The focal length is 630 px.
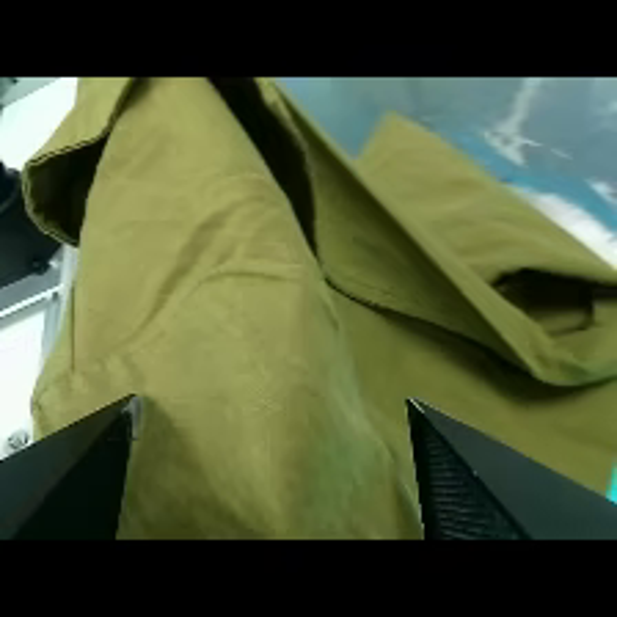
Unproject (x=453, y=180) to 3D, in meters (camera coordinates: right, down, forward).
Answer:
(0.131, -0.115, 0.446)

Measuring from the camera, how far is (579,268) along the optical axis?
0.36 m

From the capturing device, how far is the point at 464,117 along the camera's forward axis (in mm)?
559

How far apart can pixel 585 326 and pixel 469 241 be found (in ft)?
0.28

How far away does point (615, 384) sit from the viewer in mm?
339

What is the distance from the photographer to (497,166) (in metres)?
0.50

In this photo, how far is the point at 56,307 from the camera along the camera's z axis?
634 millimetres

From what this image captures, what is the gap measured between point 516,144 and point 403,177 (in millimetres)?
111

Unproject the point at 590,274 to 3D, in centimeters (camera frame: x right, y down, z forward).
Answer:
(18.2, -3.9, 35.8)

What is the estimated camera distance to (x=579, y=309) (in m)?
0.37

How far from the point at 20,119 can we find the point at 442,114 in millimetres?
768

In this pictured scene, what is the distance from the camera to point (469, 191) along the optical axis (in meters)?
0.43

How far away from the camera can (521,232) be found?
38.8cm

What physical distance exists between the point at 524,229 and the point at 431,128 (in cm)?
21.6

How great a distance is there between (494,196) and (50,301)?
0.44m

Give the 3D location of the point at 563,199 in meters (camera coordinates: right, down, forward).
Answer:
(0.209, -0.101, 0.448)

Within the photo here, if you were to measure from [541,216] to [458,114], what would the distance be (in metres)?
0.21

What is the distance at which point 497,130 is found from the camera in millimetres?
529
